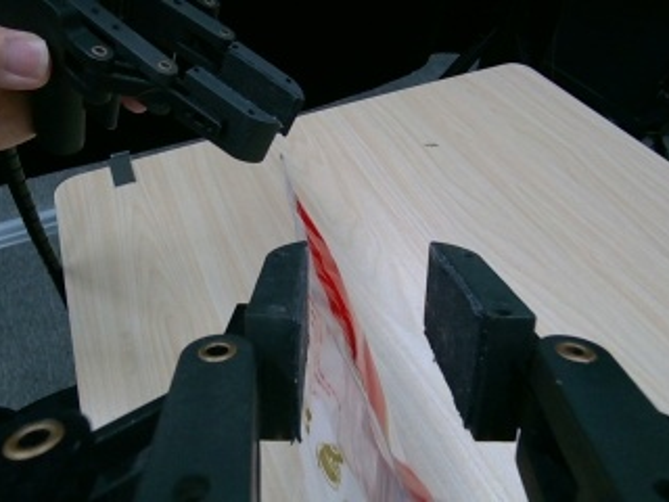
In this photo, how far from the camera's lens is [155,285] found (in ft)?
1.21

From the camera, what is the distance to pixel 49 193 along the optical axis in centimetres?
126.4

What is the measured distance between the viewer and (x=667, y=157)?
1.46m

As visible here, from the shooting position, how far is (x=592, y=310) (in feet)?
1.19

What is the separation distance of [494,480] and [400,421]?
6.6 cm

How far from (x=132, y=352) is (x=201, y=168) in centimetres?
20.8

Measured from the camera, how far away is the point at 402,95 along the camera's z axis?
0.56 m

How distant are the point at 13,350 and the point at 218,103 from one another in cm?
108.2

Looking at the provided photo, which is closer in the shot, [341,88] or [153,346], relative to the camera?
[153,346]

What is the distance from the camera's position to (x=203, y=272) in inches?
14.92

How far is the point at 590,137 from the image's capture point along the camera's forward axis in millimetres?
511

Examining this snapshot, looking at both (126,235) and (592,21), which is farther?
(592,21)

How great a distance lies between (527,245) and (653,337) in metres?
0.12

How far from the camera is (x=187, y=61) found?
8.42 inches

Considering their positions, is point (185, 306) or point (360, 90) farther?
point (360, 90)

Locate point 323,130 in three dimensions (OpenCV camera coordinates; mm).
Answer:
(-13, -135, 509)

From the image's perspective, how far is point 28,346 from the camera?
39.02 inches

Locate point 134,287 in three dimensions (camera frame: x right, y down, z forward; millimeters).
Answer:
(-163, 30, 368)

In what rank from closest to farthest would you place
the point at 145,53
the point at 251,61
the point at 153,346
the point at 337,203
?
the point at 145,53 → the point at 251,61 → the point at 153,346 → the point at 337,203

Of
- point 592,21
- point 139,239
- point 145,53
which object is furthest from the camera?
point 592,21

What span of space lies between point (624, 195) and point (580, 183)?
42 mm

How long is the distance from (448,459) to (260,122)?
239 mm

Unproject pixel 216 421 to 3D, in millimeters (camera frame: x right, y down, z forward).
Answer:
(-14, 20, 54)
